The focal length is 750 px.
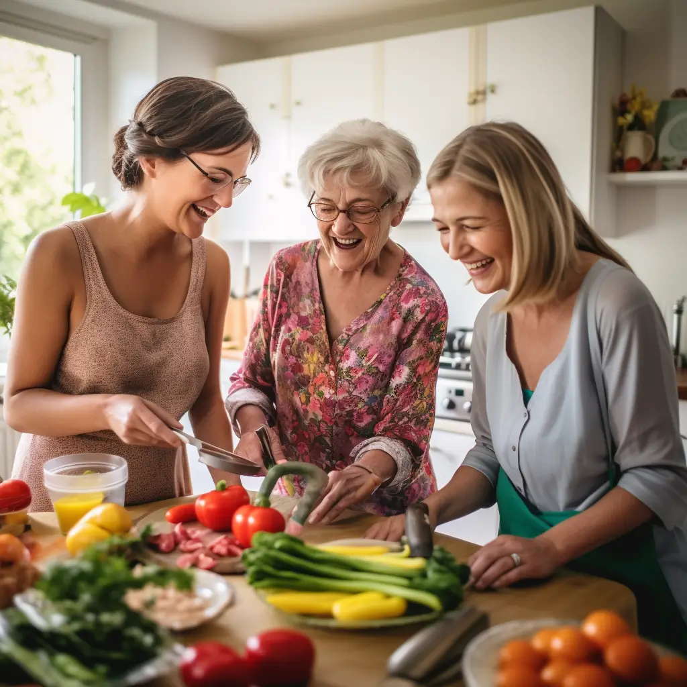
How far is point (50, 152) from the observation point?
3.72 meters

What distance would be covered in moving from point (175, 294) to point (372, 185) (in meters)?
0.50

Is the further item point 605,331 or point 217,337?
point 217,337

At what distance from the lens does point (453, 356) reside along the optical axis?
3.31 metres

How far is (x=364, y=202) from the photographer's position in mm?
1598

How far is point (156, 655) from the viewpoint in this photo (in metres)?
0.76

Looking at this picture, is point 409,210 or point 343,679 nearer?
point 343,679

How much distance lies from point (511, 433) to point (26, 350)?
0.95m

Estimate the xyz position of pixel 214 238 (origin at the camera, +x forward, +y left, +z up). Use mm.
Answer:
(4230, 727, 591)

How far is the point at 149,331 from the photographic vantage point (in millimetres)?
1591

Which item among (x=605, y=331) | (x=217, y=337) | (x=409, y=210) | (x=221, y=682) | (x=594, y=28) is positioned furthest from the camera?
(x=409, y=210)

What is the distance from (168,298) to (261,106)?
2606 mm

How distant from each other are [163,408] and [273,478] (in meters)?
0.47

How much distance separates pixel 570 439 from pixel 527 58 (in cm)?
223

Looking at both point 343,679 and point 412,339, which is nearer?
point 343,679

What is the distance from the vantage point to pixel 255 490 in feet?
11.3

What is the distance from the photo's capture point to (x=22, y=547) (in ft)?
3.51

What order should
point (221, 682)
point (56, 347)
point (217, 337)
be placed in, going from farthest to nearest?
point (217, 337) → point (56, 347) → point (221, 682)

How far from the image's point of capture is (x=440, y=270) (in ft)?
12.3

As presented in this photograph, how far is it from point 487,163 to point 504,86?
2.02 meters

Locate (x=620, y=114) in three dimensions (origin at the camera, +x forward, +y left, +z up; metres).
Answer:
(3.13, -1.15, 0.95)

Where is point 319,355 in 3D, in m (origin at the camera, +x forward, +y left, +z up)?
(1.71, 0.06, -0.03)

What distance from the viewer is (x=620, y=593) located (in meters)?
1.12
